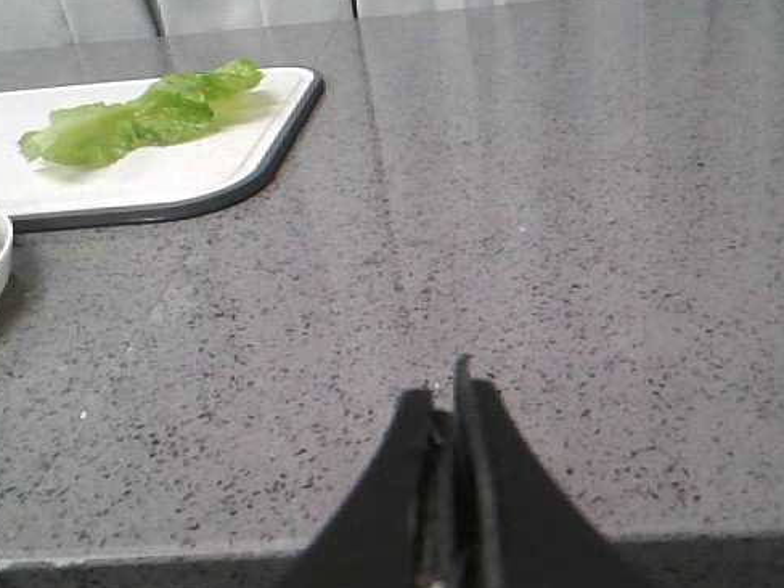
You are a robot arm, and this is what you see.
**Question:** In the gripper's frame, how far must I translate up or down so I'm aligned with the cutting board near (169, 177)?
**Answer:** 51 mm down.

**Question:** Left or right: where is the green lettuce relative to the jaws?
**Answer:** Left.

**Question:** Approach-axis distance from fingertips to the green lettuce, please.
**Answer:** Approx. 373 mm.

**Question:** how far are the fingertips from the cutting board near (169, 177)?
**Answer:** Approx. 344 mm.

